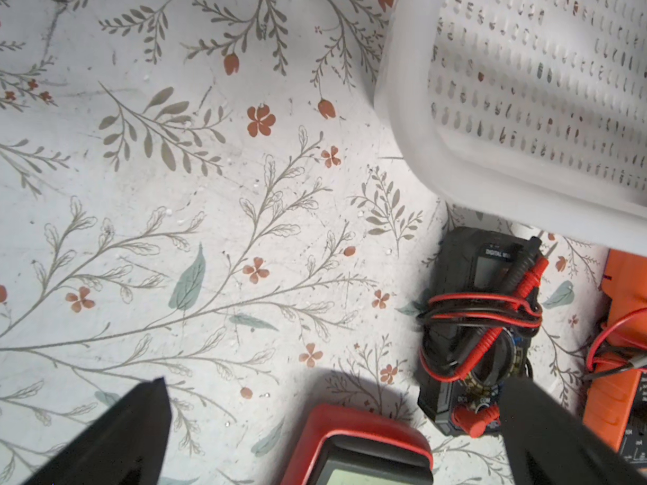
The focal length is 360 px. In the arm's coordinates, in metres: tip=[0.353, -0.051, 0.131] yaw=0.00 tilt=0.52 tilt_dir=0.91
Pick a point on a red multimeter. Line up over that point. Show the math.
Red multimeter: pixel (360, 465)
Where the gripper would land: (263, 277)
Error right in the picture ≈ 0.049 m
Error up in the picture ≈ -0.100 m
Picture right, in the arm's axes = (cos(yaw), sin(yaw)) = (cos(0.00), sin(0.00)) = (1.000, 0.000)
Picture up, in the arm's axes = (-sin(yaw), cos(yaw)) = (0.000, 1.000)
Move = error right * picture right + error up * picture up = 0.049 * (1.000, 0.000) + (-0.100) * (0.000, 1.000) = (0.049, -0.100) m
New position = tip + move = (0.353, -0.051) + (0.049, -0.100) = (0.402, -0.151) m
Length of the move = sqrt(0.049^2 + (-0.100)^2) = 0.111 m
Lined up already (within 0.02 m)? 0.111 >= 0.02, so no
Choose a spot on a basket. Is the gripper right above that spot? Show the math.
Basket: pixel (614, 24)
Where the gripper would land: (263, 277)
Error right in the picture ≈ 0.261 m
Error up in the picture ≈ 0.158 m
Picture right, in the arm's axes = (cos(yaw), sin(yaw)) = (cos(0.00), sin(0.00)) = (1.000, 0.000)
Picture up, in the arm's axes = (-sin(yaw), cos(yaw)) = (0.000, 1.000)
Move = error right * picture right + error up * picture up = 0.261 * (1.000, 0.000) + 0.158 * (0.000, 1.000) = (0.261, 0.158) m
New position = tip + move = (0.353, -0.051) + (0.261, 0.158) = (0.614, 0.107) m
Length of the move = sqrt(0.261^2 + 0.158^2) = 0.305 m
Lined up (within 0.02 m)? 0.305 >= 0.02, so no
